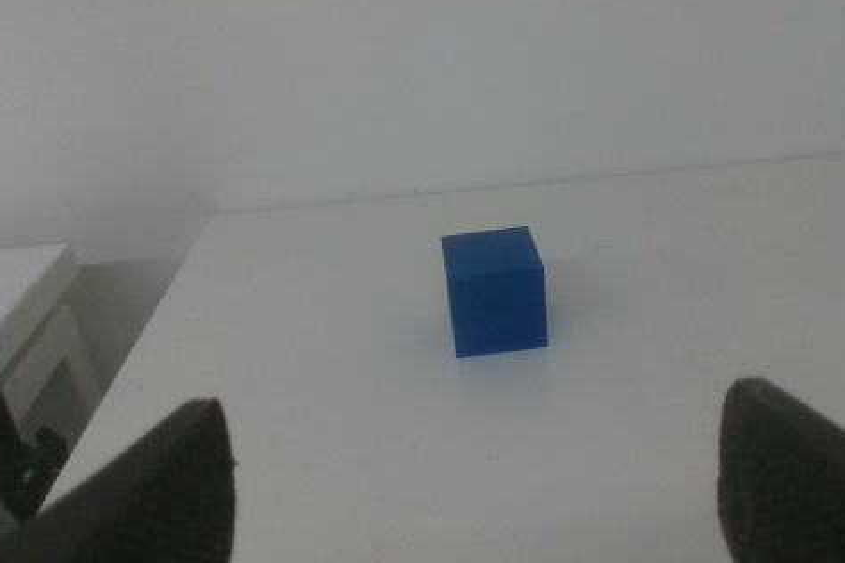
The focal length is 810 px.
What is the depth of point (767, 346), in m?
0.425
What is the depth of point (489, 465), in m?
0.369
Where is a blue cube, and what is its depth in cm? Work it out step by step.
Location: (494, 293)
Edge pixels: (489, 230), (504, 352)
Span in pixels = √((504 - 489)² + (352 - 230)²) = 123 px
Physical span ≈ 6.8 cm
Depth = focal length × physical span / span in pixels = 810 × 6.8 / 123 = 44.8 cm
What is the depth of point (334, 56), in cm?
59.2
